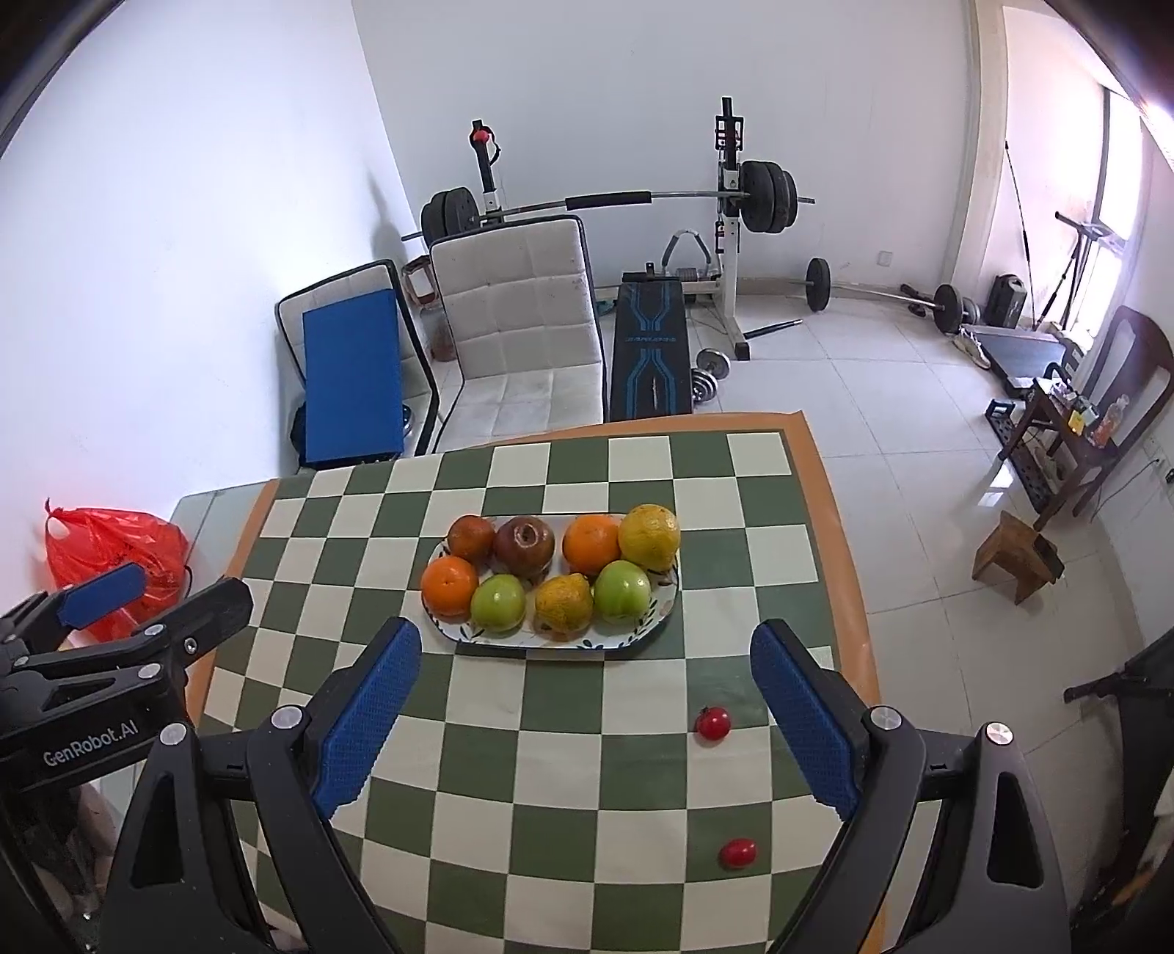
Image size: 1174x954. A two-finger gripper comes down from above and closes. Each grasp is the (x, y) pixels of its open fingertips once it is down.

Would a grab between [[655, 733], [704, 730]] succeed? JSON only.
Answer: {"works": false, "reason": "finger_hits_object"}

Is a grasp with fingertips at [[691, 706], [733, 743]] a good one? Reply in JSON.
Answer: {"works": true}

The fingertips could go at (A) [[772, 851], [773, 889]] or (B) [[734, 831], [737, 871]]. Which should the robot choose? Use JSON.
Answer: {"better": "B", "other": "misses"}

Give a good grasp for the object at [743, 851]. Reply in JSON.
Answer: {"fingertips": [[718, 873], [756, 830]]}

